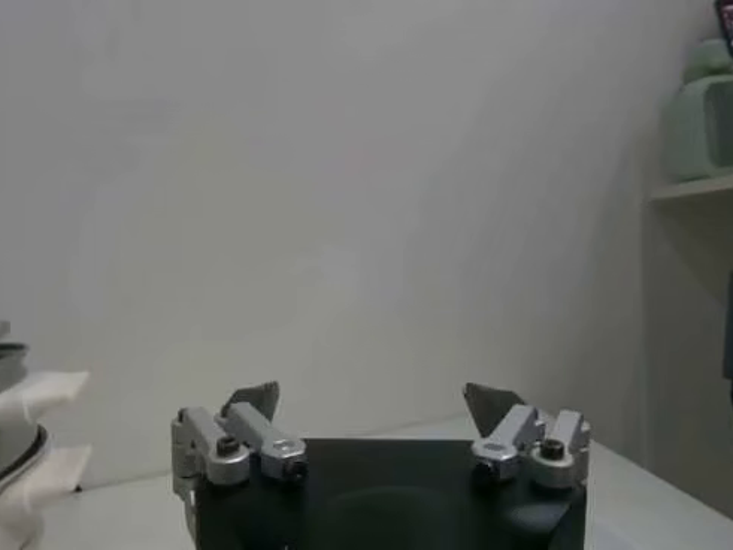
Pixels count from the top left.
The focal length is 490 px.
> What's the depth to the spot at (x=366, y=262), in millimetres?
678
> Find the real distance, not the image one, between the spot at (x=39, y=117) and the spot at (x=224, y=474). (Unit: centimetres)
63.7
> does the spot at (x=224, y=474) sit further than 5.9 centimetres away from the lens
Yep.
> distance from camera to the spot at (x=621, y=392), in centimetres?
77.4
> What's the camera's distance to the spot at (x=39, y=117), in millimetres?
592
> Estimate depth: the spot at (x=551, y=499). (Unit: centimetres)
13.6
